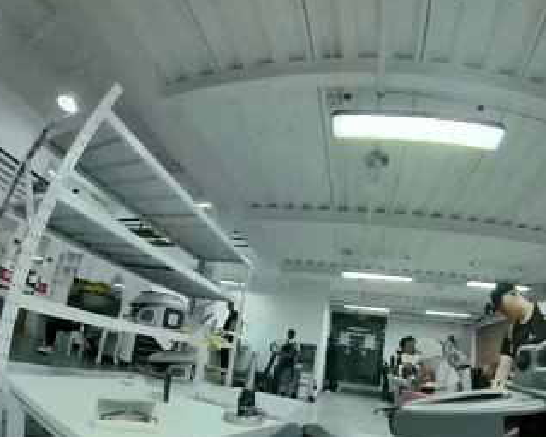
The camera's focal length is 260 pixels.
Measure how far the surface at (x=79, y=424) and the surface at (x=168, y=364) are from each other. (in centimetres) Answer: It's about 159.4 centimetres.
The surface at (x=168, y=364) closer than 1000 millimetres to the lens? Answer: No
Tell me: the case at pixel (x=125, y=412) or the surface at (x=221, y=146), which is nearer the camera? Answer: The case at pixel (x=125, y=412) is in front.
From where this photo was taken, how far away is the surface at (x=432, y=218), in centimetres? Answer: 282.6 centimetres from the camera.
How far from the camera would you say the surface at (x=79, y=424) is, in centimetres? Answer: Looks like 39.4 centimetres.
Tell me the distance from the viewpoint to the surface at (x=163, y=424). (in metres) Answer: 0.537 metres, roughly.
